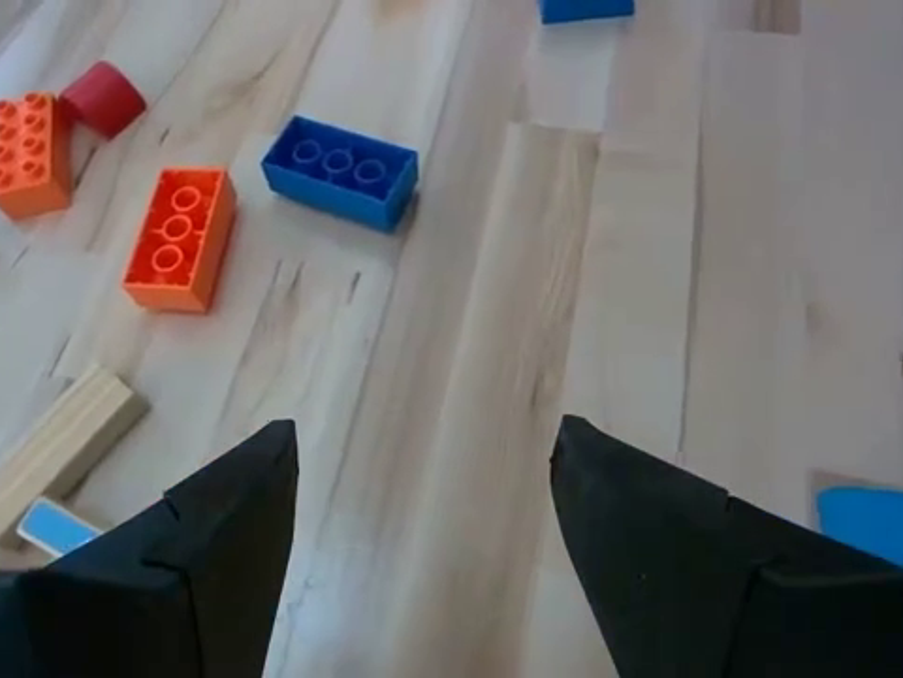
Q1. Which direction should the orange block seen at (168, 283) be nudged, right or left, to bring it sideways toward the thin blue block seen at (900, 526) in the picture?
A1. Right.

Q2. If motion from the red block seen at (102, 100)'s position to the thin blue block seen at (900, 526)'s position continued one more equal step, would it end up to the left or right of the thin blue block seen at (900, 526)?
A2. Right.

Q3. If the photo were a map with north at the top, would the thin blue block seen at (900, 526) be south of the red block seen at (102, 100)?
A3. Yes.

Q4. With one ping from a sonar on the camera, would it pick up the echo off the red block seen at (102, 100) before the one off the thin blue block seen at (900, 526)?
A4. No.

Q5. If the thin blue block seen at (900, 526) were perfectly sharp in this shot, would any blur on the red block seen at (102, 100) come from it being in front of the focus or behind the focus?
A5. Behind the focus.

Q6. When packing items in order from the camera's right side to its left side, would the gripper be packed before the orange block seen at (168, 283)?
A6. Yes.

